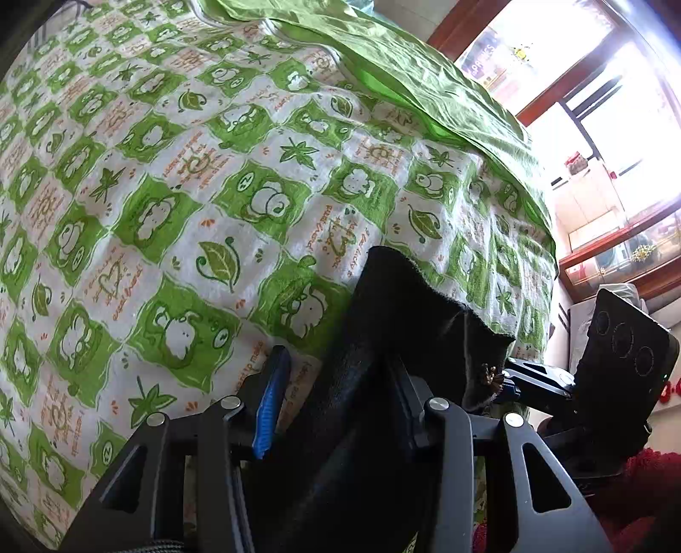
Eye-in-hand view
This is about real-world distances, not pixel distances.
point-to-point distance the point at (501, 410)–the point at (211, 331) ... 19.2 cm
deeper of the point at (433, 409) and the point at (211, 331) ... the point at (211, 331)
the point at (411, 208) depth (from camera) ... 15.9 cm
